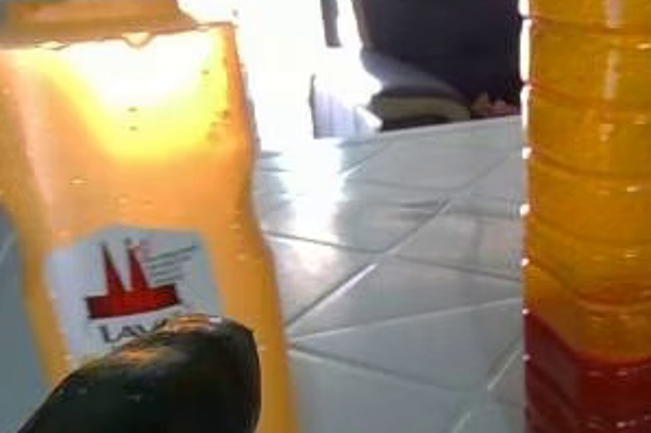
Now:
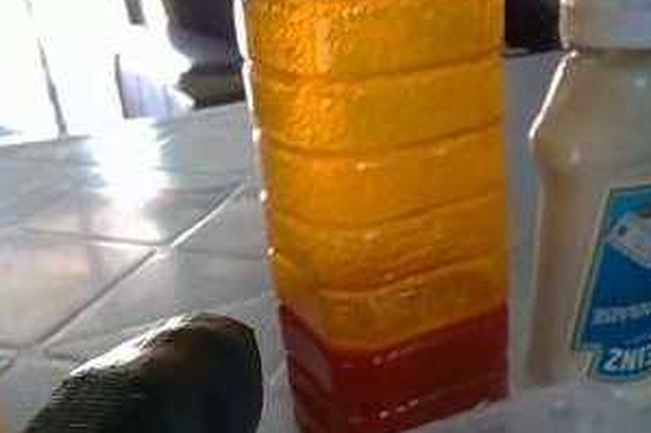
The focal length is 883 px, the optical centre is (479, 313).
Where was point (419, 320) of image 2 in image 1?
out of view
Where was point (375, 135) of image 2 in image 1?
[647, 161]
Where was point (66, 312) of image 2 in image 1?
[300, 307]
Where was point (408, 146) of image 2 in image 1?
out of view
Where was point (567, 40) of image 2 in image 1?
out of view
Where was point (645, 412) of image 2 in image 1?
out of view
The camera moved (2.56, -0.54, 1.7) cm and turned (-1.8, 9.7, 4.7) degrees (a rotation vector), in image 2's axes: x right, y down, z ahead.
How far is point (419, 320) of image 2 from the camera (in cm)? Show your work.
Same point in image 1: out of view, so can't triangulate
Estimated depth ≈ 23.5 cm
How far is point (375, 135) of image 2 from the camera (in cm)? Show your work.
Same point in image 1: (647, 161)
Lens distortion: small
With the camera's turn undone = (647, 161) rotated by (1.8, -9.7, -4.7) degrees = (482, 128)
Disparity in x = 482 - 375 = 107 px
Pixels from centre = 482 - 479 = 3 px
Depth = (focal length · move right - pixels from centre · move ahead) / disparity = (883 · 2.56 - 3 · 1.7) / 107 = (2260.48 - 5.1) / 107 = 2255.38 / 107 = 21.1 cm
